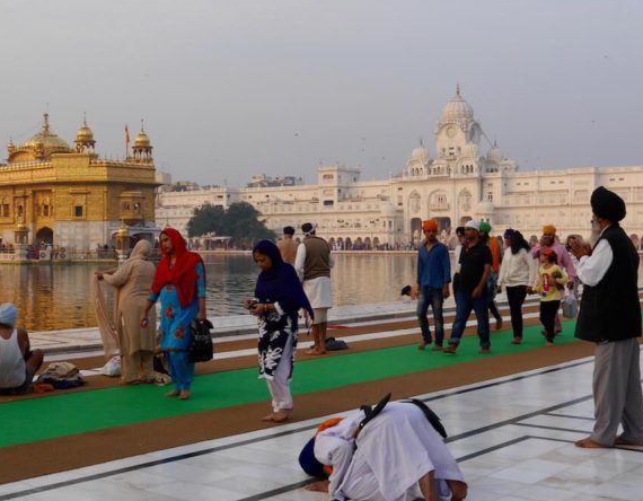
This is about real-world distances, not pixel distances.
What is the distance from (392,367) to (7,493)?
4.81m

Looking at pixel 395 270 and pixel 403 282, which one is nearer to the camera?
pixel 403 282

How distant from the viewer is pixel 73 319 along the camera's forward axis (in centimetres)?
1599

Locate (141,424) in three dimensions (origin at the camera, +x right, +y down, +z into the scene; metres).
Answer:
(-1.19, 1.15, 5.83)

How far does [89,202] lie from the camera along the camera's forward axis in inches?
1947

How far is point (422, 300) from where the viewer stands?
962 centimetres

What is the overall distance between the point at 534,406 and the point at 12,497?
376cm

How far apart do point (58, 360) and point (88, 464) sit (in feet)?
14.1

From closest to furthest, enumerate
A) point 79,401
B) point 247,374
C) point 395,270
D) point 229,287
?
point 79,401, point 247,374, point 229,287, point 395,270

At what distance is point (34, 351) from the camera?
7.08m

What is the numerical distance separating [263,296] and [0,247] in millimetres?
47460

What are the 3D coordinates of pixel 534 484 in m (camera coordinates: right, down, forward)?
(1.04, 1.14, 4.36)

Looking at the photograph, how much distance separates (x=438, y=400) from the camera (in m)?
6.69

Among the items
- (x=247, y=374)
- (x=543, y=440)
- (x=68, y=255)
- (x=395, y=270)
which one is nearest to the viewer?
(x=543, y=440)

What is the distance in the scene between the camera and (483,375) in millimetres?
7956

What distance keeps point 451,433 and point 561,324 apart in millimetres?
7032

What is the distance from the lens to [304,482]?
4430 millimetres

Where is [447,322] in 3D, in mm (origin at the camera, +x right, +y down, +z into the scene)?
(1843, 1051, 13076)

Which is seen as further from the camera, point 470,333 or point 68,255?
point 68,255

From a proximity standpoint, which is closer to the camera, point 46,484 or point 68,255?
point 46,484

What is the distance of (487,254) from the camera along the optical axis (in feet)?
30.2

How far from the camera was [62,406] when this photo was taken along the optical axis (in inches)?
254

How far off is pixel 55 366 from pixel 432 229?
13.6ft
